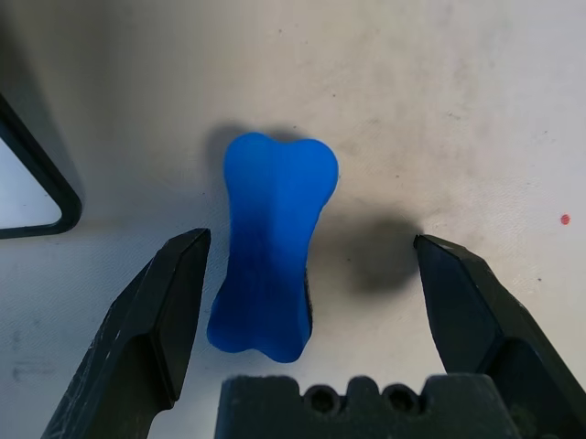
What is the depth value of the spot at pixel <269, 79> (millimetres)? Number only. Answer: 135
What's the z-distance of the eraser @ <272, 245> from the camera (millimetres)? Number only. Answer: 128
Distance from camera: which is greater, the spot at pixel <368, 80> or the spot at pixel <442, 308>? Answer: spot at pixel <368, 80>
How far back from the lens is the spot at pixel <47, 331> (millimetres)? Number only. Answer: 153
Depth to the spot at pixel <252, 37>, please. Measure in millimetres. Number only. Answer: 131
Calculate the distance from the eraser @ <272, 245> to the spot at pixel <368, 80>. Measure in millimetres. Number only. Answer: 72
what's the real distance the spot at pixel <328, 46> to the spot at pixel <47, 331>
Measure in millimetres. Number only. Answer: 165
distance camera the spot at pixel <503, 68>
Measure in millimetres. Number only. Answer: 134
